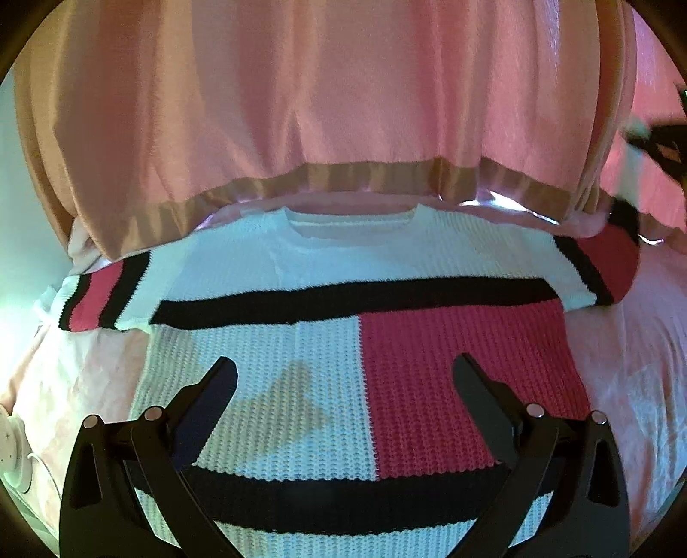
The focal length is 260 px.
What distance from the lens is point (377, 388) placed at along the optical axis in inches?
8.22

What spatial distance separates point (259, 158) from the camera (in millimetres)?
360

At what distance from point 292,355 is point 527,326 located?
0.250 meters

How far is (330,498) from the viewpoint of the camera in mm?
142

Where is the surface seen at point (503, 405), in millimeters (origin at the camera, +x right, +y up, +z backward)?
(52, -41, -66)

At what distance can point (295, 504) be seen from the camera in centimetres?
13.9

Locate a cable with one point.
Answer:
(46, 468)

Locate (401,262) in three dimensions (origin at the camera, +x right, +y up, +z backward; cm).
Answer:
(7.5, 2.0, -32.1)

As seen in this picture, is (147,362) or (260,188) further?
(260,188)

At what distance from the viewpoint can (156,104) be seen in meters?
0.246

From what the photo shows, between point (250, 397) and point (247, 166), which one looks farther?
point (247, 166)

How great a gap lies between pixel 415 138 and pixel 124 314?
1.656 feet

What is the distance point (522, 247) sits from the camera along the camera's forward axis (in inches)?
12.78

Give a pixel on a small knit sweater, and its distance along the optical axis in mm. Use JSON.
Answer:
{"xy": [326, 356], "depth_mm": 235}

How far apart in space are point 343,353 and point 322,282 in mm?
95

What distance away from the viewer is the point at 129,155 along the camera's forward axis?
0.280 m

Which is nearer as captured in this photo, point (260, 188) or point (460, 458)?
point (460, 458)

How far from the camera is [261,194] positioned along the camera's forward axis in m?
0.417

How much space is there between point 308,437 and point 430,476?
0.099 meters
